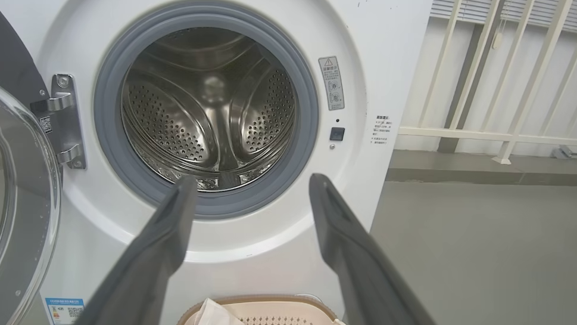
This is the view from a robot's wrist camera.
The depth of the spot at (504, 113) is 154.3 centimetres.
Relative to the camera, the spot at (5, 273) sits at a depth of 27.3 centimetres.
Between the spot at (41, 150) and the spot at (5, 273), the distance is 15.0 centimetres.
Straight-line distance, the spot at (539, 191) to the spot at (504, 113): 41.3 centimetres.
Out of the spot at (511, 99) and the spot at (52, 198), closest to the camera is the spot at (52, 198).
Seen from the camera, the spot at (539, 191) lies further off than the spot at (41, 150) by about 128.6 centimetres.
